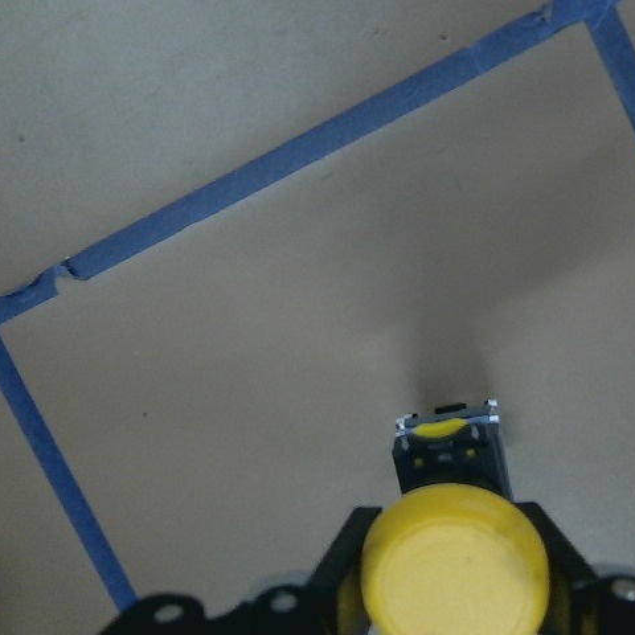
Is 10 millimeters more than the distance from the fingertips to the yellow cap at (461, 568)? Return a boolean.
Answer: False
